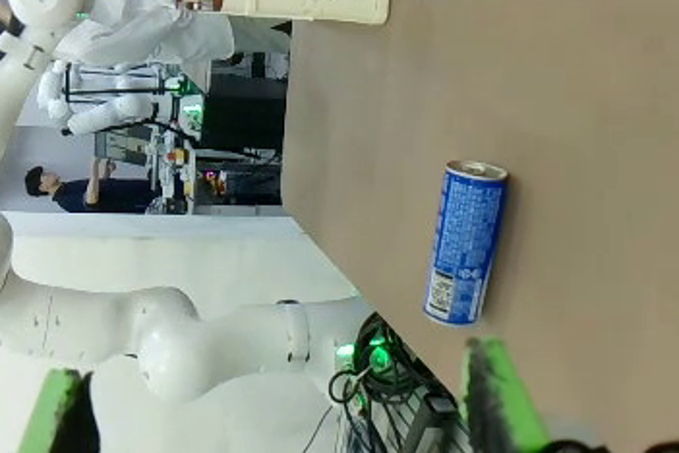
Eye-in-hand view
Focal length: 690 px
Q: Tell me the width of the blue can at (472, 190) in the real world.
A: 5.0 centimeters
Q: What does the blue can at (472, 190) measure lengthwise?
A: 14.1 centimeters
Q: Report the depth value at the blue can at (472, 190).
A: 54.1 centimeters
